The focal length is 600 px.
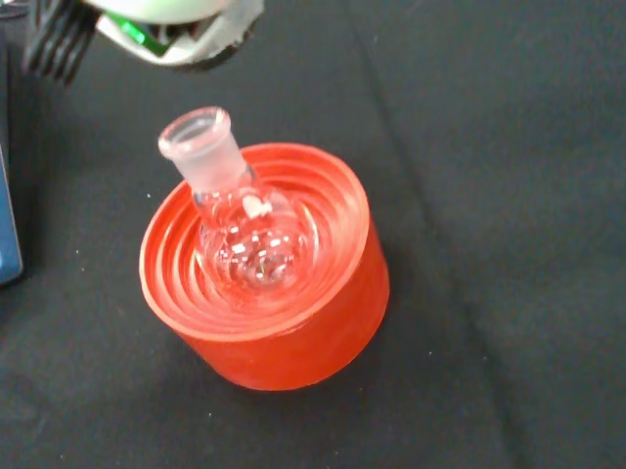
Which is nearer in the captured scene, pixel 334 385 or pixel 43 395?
pixel 334 385

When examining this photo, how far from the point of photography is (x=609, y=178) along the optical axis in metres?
0.269

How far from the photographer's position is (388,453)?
0.222 meters

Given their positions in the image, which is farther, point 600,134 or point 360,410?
point 600,134

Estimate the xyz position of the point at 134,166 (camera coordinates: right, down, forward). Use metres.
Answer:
(-0.106, -0.040, 0.351)

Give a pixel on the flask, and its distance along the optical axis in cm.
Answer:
(240, 230), 23.1 cm

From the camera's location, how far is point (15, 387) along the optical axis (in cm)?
28.0

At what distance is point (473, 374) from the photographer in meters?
0.232

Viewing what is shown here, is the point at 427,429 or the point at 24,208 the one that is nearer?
the point at 427,429

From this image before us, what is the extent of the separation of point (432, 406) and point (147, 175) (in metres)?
0.208

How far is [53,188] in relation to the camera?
0.357m

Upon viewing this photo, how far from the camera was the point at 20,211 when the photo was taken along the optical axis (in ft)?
1.153

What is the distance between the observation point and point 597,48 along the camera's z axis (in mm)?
317

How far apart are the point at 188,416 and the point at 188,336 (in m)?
0.052

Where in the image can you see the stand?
(294, 337)

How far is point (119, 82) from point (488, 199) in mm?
261

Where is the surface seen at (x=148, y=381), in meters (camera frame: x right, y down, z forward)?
(-0.074, 0.065, 0.265)

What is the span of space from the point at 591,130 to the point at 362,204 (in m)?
0.133

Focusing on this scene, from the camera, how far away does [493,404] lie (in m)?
0.224
